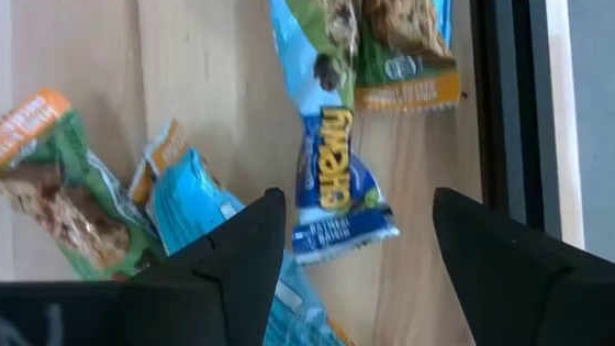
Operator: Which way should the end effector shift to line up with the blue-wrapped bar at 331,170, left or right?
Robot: left
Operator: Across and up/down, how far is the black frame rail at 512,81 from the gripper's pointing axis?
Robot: 2.2 inches right, 1.2 inches up
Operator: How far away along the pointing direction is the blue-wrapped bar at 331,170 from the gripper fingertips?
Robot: 0.4 inches
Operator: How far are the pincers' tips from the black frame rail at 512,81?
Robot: 2.9 inches
